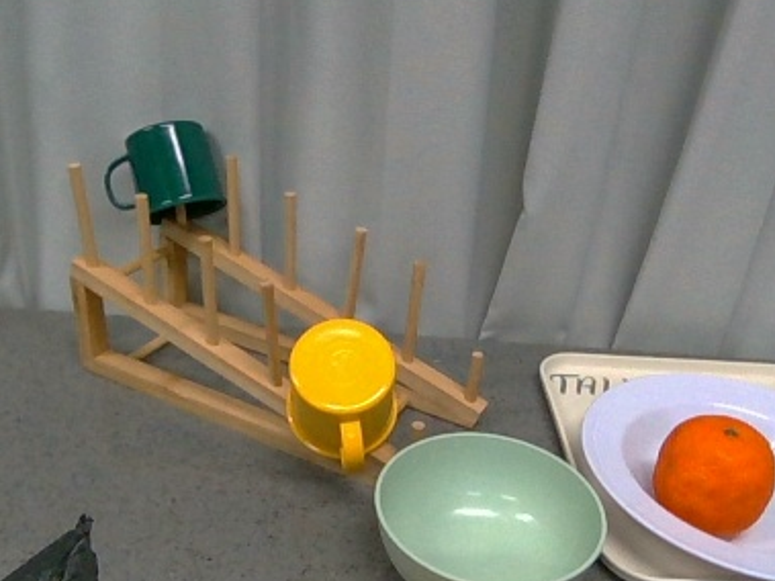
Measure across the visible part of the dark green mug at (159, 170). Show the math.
True size ≈ 7.1 cm
Endpoints: (148, 125), (170, 213)
Size in pixels = √((170 − 148)² + (213 − 125)²) = 91 px
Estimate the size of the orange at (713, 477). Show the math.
True size ≈ 7.4 cm
Endpoints: (691, 522), (742, 421)
Size in pixels = √((742 − 691)² + (522 − 421)²) = 113 px
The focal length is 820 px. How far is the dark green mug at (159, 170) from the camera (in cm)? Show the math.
Distance = focal length × true size ÷ size in pixels = 820 × 7.1 ÷ 91 = 64.0 cm
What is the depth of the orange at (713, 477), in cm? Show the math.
Distance = focal length × true size ÷ size in pixels = 820 × 7.4 ÷ 113 = 53.7 cm
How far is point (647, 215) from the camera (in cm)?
71.6
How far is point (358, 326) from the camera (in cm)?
52.1
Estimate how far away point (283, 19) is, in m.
0.638
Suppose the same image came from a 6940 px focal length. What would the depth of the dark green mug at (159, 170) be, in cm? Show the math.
Distance = focal length × true size ÷ size in pixels = 6940 × 7.1 ÷ 91 = 541.5 cm
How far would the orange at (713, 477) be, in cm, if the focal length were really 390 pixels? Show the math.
Distance = focal length × true size ÷ size in pixels = 390 × 7.4 ÷ 113 = 25.5 cm
